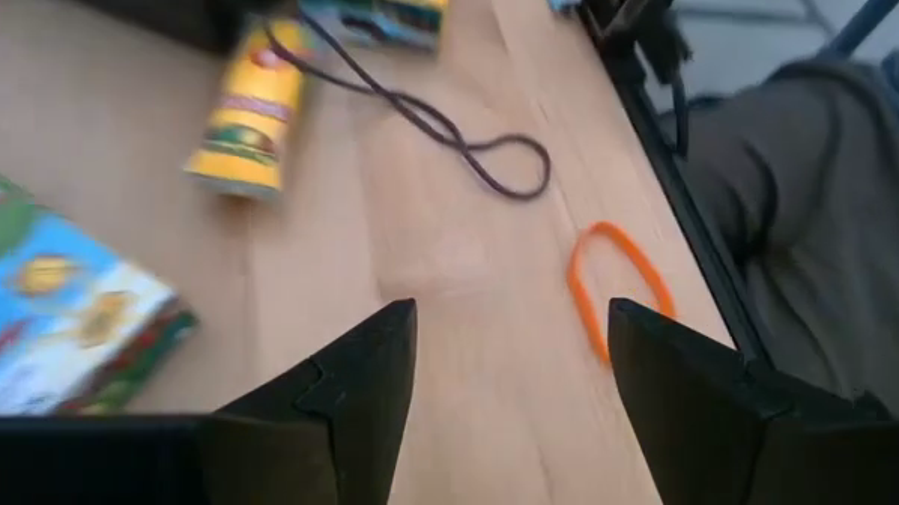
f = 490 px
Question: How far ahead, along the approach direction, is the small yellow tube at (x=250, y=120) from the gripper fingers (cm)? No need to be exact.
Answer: 9 centimetres

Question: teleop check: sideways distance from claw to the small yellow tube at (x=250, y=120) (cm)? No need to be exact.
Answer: 10 centimetres to the left

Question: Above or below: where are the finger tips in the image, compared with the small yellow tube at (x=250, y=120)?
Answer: below

